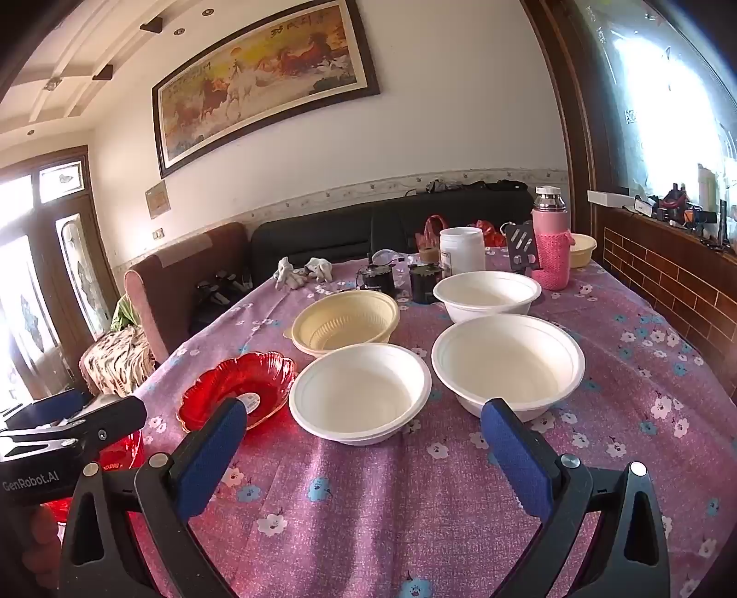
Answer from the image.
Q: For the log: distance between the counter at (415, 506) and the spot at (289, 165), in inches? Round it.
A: 78 inches
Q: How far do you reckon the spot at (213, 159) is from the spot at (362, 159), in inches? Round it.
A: 45 inches
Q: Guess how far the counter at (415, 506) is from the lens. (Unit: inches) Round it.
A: 7 inches
